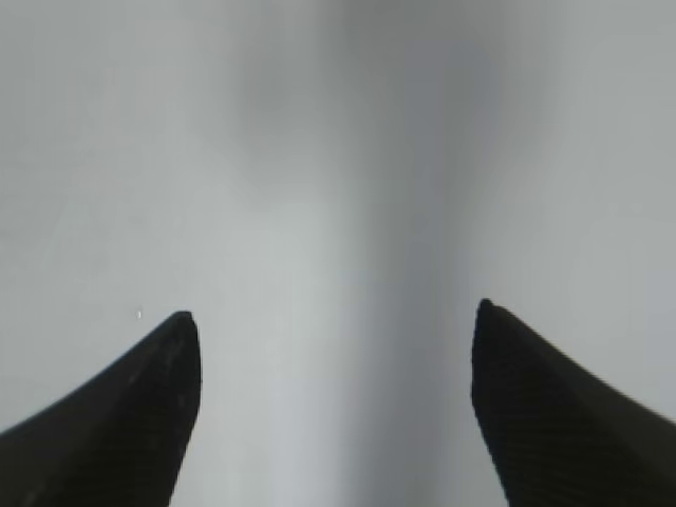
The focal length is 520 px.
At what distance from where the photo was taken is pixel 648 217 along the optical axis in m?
0.286

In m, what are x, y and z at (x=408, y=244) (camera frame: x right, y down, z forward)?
(0.037, 0.005, 0.282)

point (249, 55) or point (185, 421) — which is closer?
point (185, 421)

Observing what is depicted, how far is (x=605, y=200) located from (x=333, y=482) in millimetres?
227

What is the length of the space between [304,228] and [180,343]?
17.3cm

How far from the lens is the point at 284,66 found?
0.843ft

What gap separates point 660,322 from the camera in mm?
304

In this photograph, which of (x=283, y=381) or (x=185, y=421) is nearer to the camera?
(x=185, y=421)

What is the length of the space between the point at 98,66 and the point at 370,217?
0.152 metres

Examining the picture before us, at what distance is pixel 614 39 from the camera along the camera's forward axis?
26.2cm

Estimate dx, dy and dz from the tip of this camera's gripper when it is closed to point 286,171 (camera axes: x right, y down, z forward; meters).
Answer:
(-0.027, -0.058, 0.147)

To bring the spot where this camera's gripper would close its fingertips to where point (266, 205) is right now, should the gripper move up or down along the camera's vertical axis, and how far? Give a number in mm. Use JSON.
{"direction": "up", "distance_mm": 41}

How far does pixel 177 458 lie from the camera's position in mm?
106

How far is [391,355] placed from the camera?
11.73 inches

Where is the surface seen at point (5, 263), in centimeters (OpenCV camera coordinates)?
(-17.4, 1.5, 27.1)

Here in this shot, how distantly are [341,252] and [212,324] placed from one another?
3.21 inches

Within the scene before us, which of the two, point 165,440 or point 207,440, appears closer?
point 165,440

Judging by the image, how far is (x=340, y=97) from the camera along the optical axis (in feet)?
0.856

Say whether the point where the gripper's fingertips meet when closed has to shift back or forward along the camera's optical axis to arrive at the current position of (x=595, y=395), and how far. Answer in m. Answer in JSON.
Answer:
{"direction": "back", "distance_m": 0.039}

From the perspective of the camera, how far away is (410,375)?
0.302 meters

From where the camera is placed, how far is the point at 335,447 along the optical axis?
1.020 ft

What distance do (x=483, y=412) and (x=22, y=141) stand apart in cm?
25.0

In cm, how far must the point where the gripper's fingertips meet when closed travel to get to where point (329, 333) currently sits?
17.3

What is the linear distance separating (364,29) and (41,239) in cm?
19.5

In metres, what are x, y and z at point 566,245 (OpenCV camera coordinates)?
(0.125, 0.006, 0.288)
